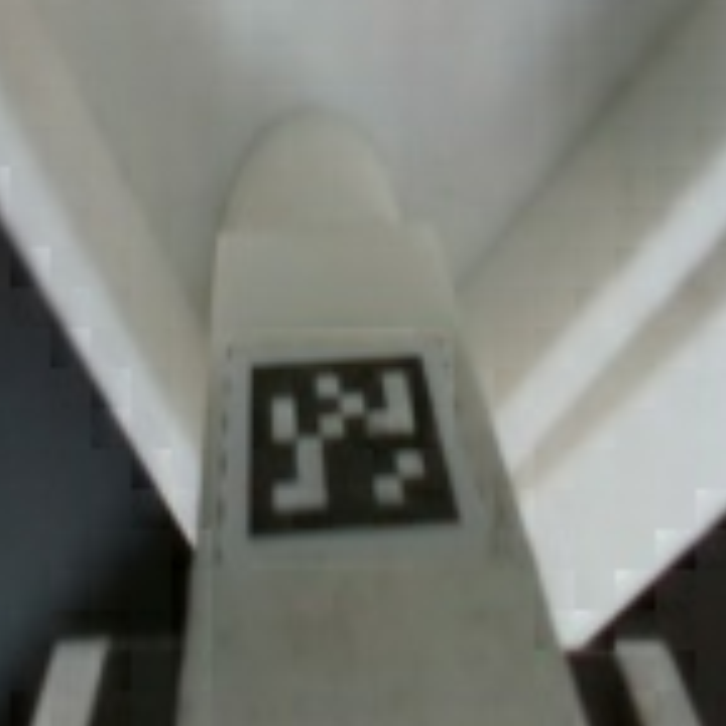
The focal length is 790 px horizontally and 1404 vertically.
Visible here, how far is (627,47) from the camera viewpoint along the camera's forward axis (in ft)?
0.456

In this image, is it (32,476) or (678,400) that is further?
(32,476)

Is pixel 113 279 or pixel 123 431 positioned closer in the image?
pixel 113 279

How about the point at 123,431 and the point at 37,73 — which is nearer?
the point at 37,73

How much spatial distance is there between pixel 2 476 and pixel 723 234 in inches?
4.93

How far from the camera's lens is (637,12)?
0.138 m

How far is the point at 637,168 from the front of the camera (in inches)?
5.08

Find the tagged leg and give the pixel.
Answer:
[345,431]

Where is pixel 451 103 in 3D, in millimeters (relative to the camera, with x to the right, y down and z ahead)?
(15, -25, 137)

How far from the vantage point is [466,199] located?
14.2 cm

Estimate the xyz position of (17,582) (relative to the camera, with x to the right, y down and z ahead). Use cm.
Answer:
(-6.8, 2.4, 15.3)

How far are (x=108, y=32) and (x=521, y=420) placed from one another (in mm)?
75

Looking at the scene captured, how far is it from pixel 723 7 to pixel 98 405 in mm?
115

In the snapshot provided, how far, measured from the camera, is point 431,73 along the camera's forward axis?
0.445 feet

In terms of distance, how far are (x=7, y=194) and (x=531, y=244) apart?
8.3 cm

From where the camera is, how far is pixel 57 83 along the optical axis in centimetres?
12.2

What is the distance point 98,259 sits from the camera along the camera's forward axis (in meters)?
0.112

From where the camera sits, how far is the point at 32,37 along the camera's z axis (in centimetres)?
12.0
